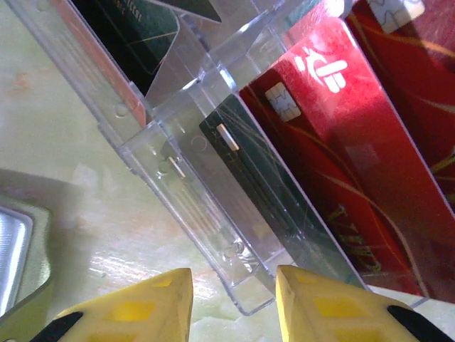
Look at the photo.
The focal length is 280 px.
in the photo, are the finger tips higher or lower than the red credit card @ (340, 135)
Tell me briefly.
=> The finger tips are lower in the photo.
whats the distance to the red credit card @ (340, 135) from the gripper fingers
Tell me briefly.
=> It measures 5.7 cm.
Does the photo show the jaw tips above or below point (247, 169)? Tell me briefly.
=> The jaw tips appear below point (247, 169) in the photo.
